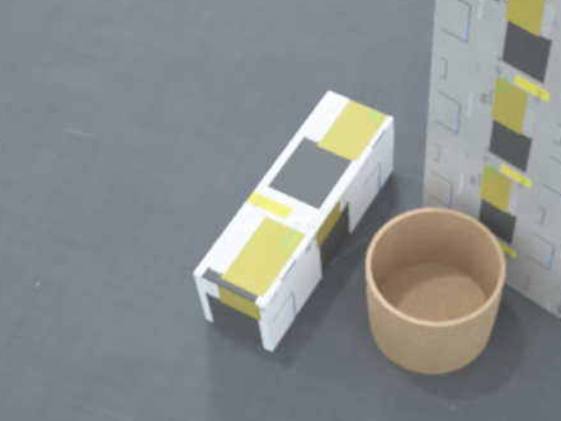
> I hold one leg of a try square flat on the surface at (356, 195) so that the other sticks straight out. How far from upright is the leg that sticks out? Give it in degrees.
90
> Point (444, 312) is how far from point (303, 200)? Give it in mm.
92
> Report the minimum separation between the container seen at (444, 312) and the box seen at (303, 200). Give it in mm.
29
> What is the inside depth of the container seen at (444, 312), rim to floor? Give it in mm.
46
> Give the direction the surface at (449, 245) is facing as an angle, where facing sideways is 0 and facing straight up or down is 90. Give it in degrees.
2
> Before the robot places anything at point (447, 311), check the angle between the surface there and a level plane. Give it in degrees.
0
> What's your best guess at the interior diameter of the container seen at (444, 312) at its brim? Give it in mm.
62
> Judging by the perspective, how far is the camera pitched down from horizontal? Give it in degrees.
55
